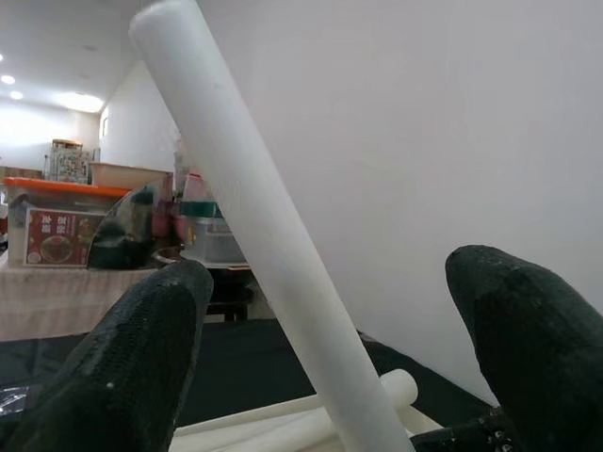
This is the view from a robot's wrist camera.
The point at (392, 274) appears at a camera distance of 88.3cm.
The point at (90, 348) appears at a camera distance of 6.3cm.
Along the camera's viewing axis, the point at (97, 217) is 125.9cm out.
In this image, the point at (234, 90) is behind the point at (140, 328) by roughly 6.0cm.
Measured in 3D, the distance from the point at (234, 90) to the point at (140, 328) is 8.8cm.
